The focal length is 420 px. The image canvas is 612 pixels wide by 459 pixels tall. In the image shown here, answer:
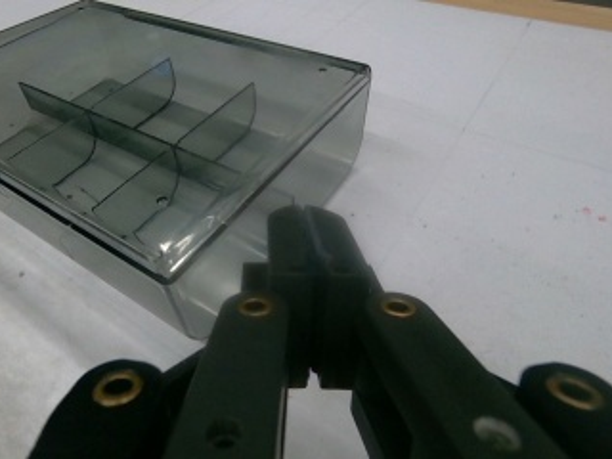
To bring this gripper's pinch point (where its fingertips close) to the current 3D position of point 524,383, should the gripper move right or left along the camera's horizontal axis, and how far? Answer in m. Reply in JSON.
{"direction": "right", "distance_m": 0.032}

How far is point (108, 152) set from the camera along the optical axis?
21.0 centimetres

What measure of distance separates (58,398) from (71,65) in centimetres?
19.1

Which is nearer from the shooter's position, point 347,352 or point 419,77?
point 347,352

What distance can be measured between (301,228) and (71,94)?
8.47 inches

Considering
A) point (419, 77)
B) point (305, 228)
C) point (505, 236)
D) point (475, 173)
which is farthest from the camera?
point (419, 77)

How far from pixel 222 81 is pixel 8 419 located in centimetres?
17.4

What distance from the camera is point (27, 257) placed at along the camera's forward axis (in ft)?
0.55

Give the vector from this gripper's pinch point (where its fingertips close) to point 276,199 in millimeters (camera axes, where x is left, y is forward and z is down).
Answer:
(8, 21, -16)

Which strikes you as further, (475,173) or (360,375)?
(475,173)

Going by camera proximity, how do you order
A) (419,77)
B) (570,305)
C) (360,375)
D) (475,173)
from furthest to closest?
1. (419,77)
2. (475,173)
3. (570,305)
4. (360,375)

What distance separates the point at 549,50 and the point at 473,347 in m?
0.23

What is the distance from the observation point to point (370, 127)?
0.23m

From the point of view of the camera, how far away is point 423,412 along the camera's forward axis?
0.05m

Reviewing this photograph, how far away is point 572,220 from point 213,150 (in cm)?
16.5

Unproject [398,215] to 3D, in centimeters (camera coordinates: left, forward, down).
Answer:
(-4.0, 18.4, -0.6)

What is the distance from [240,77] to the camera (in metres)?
0.21

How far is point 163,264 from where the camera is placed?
108mm

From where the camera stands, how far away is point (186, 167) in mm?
193

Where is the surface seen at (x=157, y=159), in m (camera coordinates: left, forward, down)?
(0.073, 0.198, -0.034)

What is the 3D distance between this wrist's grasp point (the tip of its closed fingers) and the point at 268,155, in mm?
38

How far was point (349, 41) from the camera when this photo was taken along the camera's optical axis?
0.30 meters

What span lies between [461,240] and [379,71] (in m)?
0.14

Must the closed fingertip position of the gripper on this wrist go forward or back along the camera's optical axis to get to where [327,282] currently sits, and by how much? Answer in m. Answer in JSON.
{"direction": "back", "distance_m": 0.035}

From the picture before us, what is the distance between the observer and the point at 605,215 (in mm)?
185

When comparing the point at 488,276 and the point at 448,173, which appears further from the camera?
the point at 448,173

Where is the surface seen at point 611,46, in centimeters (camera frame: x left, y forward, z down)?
(-19.5, 28.4, -11.7)
